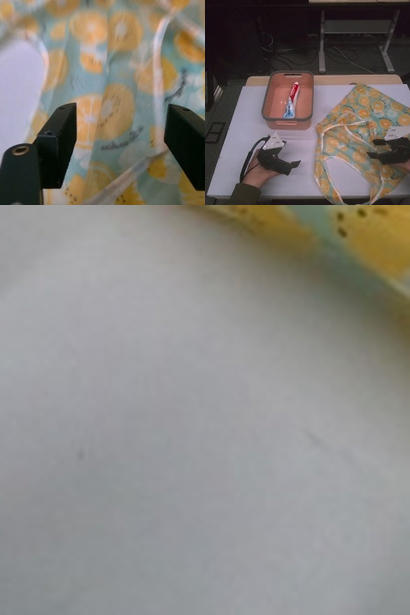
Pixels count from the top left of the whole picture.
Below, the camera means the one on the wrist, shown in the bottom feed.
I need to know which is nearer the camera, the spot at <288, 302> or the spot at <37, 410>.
Measured from the camera, the closer of the spot at <288, 302> and the spot at <37, 410> is the spot at <37, 410>.

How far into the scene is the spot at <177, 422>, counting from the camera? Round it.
The photo places the spot at <177, 422> at a depth of 16 centimeters.

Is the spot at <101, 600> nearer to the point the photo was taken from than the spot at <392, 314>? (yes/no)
yes

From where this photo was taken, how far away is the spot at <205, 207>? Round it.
The estimated depth of the spot at <205, 207> from the camera is 19 centimeters.

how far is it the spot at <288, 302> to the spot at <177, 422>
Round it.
The distance from the spot at <288, 302> to the spot at <177, 422> is 4 centimeters.

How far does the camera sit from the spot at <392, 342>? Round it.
The estimated depth of the spot at <392, 342> from the camera is 18 centimeters.

